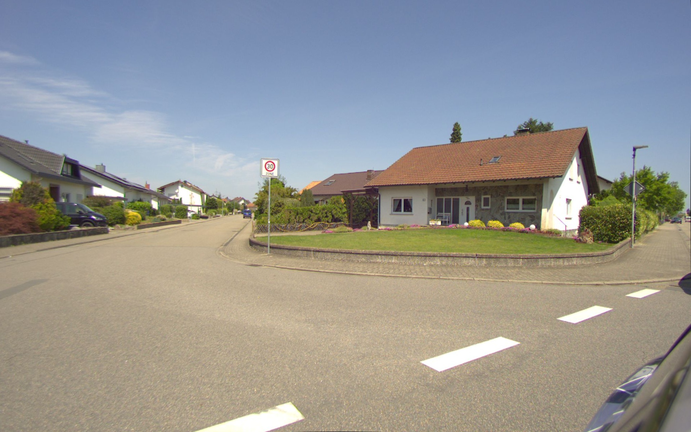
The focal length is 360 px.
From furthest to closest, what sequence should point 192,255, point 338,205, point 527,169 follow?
point 338,205, point 527,169, point 192,255

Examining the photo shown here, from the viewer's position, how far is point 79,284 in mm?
7108

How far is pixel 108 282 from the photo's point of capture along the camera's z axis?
744 centimetres

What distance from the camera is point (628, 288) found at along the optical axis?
7.50 m

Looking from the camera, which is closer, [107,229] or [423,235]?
[423,235]

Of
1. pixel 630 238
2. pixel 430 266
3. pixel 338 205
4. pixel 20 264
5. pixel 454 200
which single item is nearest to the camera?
pixel 430 266

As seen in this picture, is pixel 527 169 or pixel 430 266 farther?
pixel 527 169

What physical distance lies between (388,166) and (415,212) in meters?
6.31

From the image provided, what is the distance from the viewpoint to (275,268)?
32.3 feet

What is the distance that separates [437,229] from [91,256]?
58.6 feet

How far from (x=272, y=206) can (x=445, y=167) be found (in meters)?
21.8

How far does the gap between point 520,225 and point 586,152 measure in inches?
478

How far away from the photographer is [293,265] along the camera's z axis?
10132 millimetres

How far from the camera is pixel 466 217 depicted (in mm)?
26450

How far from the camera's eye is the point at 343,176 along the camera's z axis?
52647 millimetres

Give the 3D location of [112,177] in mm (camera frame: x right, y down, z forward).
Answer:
(-35612, -5197, 55718)

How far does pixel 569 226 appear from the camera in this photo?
987 inches

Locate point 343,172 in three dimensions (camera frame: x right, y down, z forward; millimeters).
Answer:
(434, -5718, 54255)

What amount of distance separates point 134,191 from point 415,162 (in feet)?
148

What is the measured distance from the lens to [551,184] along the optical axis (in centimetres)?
2124

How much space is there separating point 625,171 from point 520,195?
26798 millimetres

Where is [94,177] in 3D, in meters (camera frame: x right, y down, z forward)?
(-32.88, -4.45, 47.74)

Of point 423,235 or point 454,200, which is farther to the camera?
point 454,200
